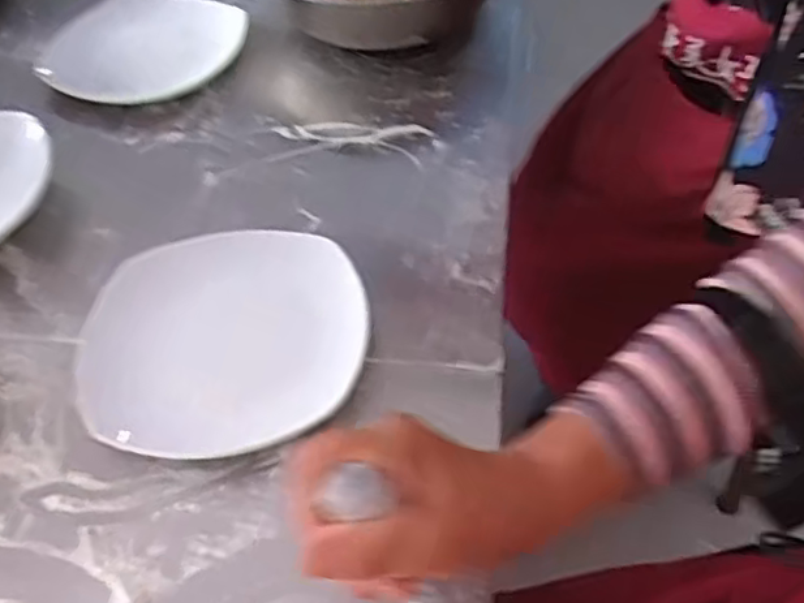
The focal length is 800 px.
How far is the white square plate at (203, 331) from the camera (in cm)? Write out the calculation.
Endpoints: (77, 344), (368, 344)
Physical span: about 19.1 cm
Span in the image = 368 - 77 = 291 px
Depth = focal length * physical span / span in the image = 800 * 19.1 / 291 = 52.5 cm
